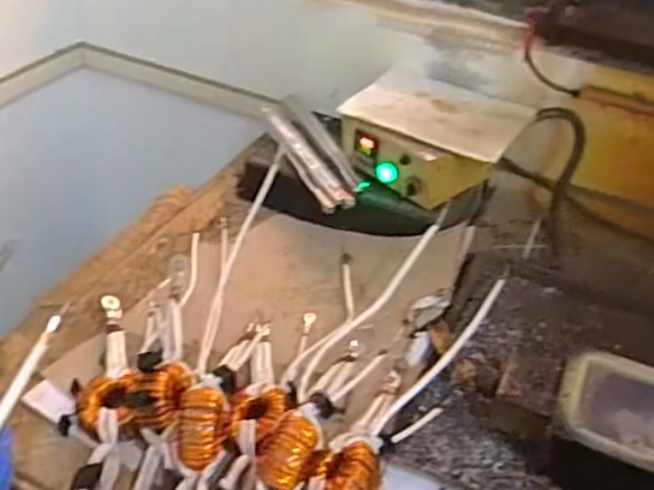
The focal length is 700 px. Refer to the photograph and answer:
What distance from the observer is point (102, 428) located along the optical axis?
0.740m

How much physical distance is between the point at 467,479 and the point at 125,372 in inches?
15.25

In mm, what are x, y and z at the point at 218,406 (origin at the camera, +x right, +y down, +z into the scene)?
(-110, 163, 705)

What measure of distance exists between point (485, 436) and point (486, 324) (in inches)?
6.93

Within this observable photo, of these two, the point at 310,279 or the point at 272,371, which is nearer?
the point at 272,371

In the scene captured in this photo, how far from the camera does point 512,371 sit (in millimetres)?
769

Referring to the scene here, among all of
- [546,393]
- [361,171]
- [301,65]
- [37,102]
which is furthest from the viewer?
[37,102]

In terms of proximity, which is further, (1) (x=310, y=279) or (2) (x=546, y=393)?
(1) (x=310, y=279)

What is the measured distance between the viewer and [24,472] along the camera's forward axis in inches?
28.67

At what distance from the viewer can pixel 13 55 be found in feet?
4.530

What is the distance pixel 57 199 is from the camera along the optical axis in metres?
1.553

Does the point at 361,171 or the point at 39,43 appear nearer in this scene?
the point at 361,171

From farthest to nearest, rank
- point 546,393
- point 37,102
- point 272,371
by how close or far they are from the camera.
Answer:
point 37,102, point 272,371, point 546,393

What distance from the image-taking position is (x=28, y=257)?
156.1 cm

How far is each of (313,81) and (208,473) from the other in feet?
2.739

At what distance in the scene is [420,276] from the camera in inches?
36.29

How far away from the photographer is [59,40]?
1.454m

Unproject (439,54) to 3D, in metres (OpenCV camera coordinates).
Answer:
(0.185, -0.315, 1.172)

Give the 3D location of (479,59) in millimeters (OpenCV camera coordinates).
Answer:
(241, -295, 1125)

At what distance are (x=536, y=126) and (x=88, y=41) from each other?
92.8 centimetres

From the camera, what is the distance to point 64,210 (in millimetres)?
1563

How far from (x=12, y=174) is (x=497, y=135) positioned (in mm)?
1033

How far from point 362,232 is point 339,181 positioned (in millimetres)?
87
